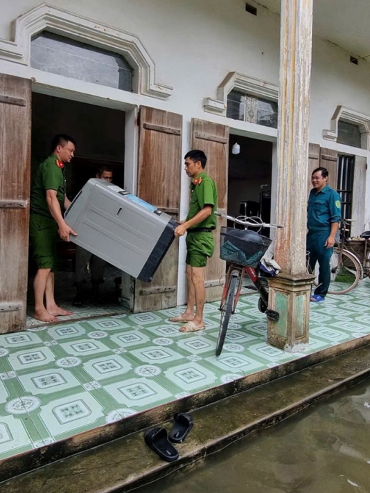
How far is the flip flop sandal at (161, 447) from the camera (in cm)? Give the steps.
Edges: (152, 428), (170, 462)
Real size ≈ 19.4 cm
Size in pixels = √((170 - 152)² + (462 - 428)²) = 38 px
Focal length ≈ 380 px
Depth = focal length × real size / size in pixels = 380 × 19.4 / 38 = 194.0 cm
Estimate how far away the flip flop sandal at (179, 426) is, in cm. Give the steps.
Edges: (186, 413), (177, 443)
Real size ≈ 17.4 cm
Size in pixels = √((186 - 177)² + (443 - 413)²) = 31 px
Depth = focal length × real size / size in pixels = 380 × 17.4 / 31 = 213.3 cm
